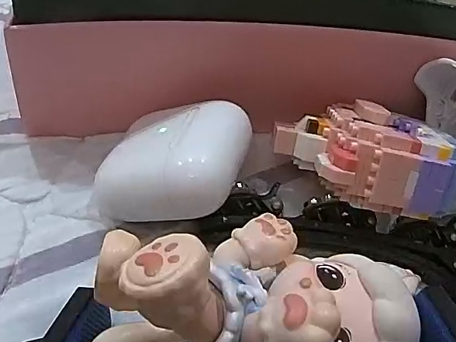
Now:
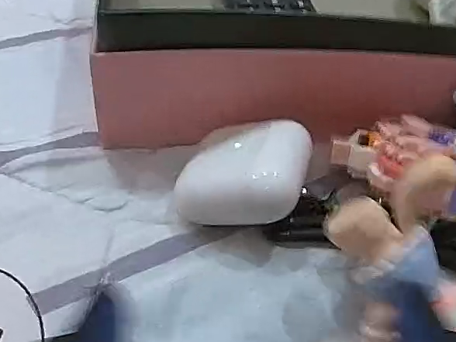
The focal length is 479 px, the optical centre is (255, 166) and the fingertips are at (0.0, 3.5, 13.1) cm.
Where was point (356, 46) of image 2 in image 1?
[306, 20]
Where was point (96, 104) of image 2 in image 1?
[15, 83]
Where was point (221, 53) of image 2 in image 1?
[152, 26]
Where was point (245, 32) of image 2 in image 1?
[179, 2]
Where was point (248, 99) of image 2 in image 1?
[185, 81]
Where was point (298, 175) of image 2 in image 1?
[231, 164]
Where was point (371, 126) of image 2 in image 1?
[321, 112]
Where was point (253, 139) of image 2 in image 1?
[181, 122]
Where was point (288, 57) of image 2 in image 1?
[229, 31]
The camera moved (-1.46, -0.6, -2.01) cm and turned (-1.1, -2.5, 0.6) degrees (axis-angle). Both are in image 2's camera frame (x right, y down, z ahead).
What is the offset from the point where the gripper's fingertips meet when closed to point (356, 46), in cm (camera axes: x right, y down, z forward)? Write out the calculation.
Same point in image 1: (306, 20)
Lens distortion: small
Corrected for the turn = (306, 20) rotated by (1.1, 2.5, -0.6) degrees = (326, 8)
Disparity in y = 8 − 46 = -38 px
Pixels from centre = 8 − 166 = -158 px
Depth = (focal length × move down − pixels from centre × move ahead) ÷ disparity = (479 × (-0.6) − (-158) × (-2.01)) ÷ (-38) = (-287.4 − 317.58) ÷ (-38) = -604.98 ÷ (-38) = 15.9 cm
Right of the camera ≈ 3.5 cm
Down from the camera ≈ -4.2 cm
Offset = (right, down, depth) − fingertips = (3.5, -4.2, 15.9) − (0.0, 3.5, 13.1) = (3.5, -7.7, 2.8) cm
Would closing now pinch that exact spot? no
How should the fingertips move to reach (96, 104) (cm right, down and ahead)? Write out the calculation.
Same point in image 1: (15, 83)
Lens distortion: too large to triangulate
Estimated depth ≈ 15.7 cm
Right of the camera ≈ -5.5 cm
Down from the camera ≈ -2.1 cm
Offset = (right, down, depth) − fingertips = (-5.5, -2.1, 15.7) − (0.0, 3.5, 13.1) = (-5.5, -5.6, 2.6) cm
Would closing now pinch that exact spot? no
